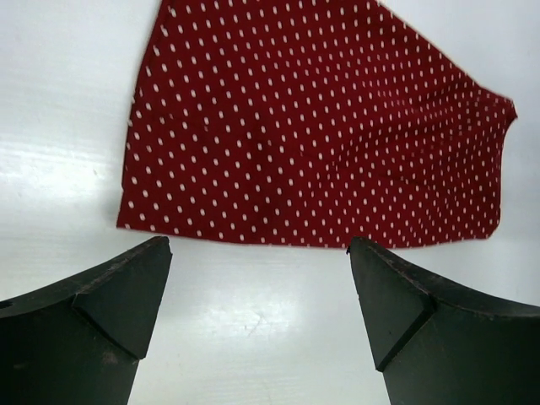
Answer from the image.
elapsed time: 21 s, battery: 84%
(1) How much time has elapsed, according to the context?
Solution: The elapsed time is 21 s.
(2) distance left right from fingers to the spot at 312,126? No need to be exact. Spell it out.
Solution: four centimetres to the right
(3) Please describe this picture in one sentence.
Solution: A dark red fabric with white dots lies on a white surface, with two black gripper fingers at the bottom of the view.
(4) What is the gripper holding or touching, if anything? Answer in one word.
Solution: Nothing
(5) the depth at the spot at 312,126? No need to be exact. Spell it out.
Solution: thirty centimetres
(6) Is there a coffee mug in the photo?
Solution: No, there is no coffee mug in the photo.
